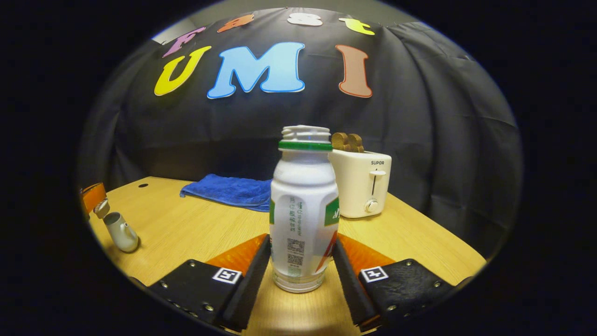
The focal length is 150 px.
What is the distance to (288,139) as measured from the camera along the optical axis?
97 mm

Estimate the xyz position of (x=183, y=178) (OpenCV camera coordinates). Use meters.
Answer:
(-0.514, 0.032, 0.516)

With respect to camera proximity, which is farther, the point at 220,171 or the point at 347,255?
the point at 220,171

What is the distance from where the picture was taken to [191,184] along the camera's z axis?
399mm

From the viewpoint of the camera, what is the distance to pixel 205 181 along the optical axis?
0.44 meters

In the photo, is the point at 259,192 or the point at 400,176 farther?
the point at 400,176

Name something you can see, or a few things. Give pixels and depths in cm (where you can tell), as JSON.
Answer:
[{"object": "lid", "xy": [100, 208]}, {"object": "open white teapot", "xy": [120, 232]}, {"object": "white toaster", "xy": [364, 186], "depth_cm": 29.1}, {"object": "white water bottle", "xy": [304, 205]}]

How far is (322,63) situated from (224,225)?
0.64m

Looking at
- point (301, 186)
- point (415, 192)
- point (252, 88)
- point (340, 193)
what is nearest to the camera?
point (301, 186)

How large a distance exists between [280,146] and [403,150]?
0.59m

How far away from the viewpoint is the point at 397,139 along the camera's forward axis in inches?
19.25

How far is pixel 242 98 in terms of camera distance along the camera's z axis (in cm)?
42.5

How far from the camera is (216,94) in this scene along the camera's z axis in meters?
0.41

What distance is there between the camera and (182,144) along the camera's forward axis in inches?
18.30

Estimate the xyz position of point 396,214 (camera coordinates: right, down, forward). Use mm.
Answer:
(259, 131, 322)

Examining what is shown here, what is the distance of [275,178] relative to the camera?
0.327ft

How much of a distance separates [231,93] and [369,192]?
54.6 cm

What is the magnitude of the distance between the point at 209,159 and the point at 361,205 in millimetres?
529
